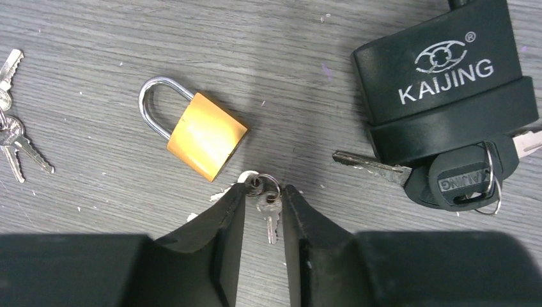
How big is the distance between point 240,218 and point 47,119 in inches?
5.42

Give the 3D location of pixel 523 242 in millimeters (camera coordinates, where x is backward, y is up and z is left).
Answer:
(-136, -42, -127)

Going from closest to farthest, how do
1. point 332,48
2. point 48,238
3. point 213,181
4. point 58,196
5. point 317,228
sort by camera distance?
point 48,238
point 317,228
point 332,48
point 213,181
point 58,196

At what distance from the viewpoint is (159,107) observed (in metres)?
0.150

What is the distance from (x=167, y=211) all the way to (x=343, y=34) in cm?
13.8

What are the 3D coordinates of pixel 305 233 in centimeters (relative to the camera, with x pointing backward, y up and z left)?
(-8.1, -2.2, -1.1)

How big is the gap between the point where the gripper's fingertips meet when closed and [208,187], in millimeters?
33

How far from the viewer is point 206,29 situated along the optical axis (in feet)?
0.438

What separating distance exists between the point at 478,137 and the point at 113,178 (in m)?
0.187

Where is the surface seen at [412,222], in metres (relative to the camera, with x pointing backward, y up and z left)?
(-0.143, -0.034, -0.076)

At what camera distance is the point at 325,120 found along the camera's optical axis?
13.6 cm

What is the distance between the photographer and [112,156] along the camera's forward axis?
16.5 cm

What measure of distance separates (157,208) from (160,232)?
0.017 meters

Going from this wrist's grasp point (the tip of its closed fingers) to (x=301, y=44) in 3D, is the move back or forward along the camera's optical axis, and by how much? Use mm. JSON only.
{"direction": "back", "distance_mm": 22}

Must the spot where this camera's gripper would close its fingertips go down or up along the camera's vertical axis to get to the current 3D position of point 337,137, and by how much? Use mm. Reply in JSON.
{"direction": "up", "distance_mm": 28}

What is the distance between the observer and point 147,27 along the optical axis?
0.138m

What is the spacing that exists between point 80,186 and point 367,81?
0.592ft

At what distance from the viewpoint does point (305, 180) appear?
5.79 inches

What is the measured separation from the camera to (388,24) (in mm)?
119

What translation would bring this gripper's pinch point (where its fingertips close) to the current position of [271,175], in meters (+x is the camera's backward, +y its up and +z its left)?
(0.000, 0.008, -0.005)

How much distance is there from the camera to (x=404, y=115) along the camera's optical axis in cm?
10.5

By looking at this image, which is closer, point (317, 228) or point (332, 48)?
point (317, 228)

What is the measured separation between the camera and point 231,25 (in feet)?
0.430

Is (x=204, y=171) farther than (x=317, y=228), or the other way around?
(x=204, y=171)

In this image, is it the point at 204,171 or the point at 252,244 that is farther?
the point at 252,244

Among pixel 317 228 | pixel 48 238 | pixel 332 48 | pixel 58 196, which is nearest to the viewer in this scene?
pixel 48 238

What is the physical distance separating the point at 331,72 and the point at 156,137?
10.1 cm
